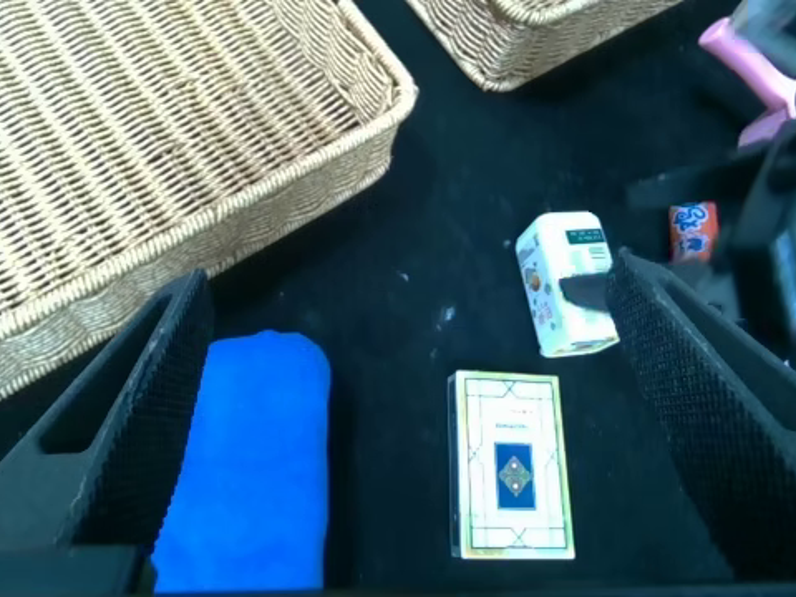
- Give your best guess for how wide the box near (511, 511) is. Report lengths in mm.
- Something like 62 mm.
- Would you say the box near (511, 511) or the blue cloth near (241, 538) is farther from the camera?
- Farther: the box
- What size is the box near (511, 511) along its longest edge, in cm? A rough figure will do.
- It's 9 cm long.
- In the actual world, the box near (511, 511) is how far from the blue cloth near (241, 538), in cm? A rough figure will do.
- Around 14 cm.
